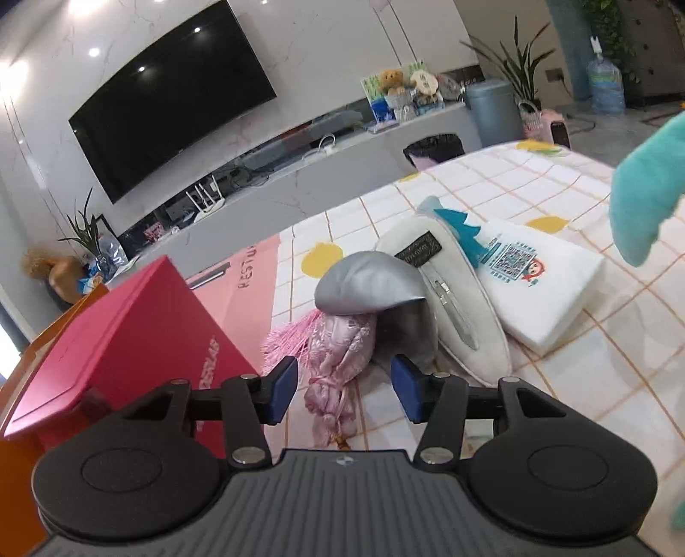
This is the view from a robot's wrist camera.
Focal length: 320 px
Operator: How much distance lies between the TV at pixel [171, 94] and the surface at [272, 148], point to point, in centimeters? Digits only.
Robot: 66.6
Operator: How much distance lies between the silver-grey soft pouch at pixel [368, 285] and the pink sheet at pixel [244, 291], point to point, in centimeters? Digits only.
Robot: 22.5
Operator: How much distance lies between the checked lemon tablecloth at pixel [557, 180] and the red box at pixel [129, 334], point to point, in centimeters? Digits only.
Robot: 36.4
